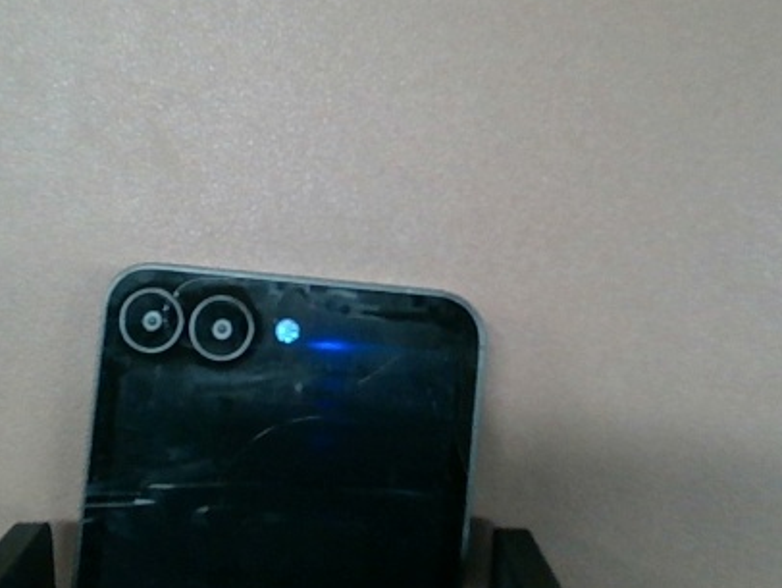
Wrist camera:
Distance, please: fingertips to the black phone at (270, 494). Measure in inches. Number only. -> 1.1
